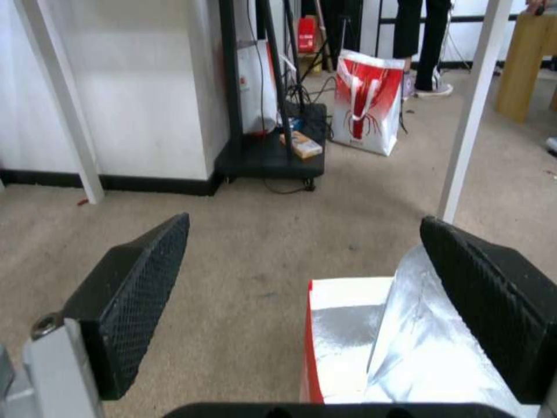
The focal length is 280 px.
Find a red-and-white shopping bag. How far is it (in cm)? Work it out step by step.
Position in the image: (368, 80)
Opposite edges: (335, 99), (400, 105)
Apparent size = sqrt((400 - 335)^2 + (105 - 99)^2) = 65 px
Actual size ≈ 27.7 cm
Distance from the camera = focal length * actual size / apparent size = 280 * 27.7 / 65 = 119.3 cm
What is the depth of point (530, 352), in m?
0.07
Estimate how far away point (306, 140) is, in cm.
110.7
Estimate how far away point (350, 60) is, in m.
1.21
